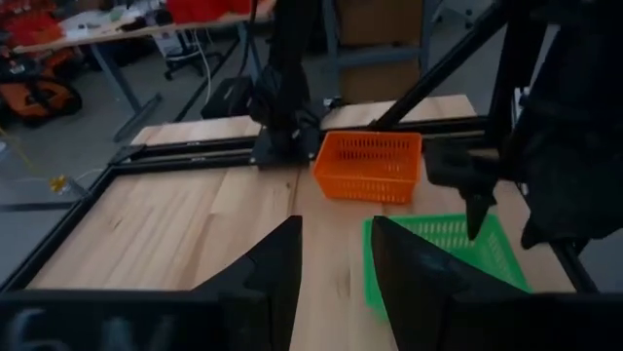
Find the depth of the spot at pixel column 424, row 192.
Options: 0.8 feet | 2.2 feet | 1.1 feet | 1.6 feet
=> 1.6 feet
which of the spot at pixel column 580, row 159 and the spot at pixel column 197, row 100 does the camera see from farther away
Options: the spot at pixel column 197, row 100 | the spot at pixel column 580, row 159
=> the spot at pixel column 197, row 100
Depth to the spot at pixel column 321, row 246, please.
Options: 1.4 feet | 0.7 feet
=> 1.4 feet
